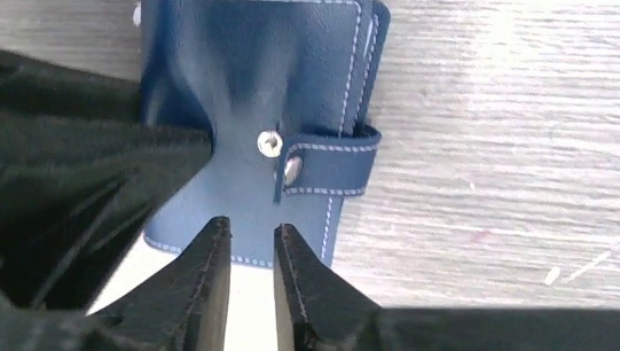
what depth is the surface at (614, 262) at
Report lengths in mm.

202 millimetres

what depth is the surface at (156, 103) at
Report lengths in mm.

161 millimetres

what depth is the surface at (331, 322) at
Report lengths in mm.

76 millimetres

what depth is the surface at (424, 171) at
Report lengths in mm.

188 millimetres

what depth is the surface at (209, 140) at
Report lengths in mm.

163 millimetres

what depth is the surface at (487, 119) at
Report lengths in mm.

177 millimetres

